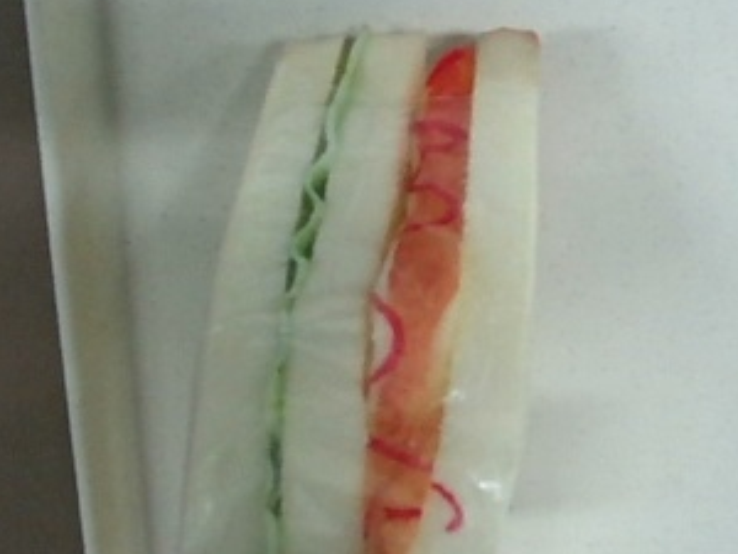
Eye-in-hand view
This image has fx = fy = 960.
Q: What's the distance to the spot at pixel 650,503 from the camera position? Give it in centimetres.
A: 22.8 cm.
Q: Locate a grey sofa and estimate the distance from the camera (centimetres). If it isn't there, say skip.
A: skip
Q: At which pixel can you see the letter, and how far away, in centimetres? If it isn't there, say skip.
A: skip
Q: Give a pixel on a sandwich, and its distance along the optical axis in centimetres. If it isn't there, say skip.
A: 377,370, 13.5 cm
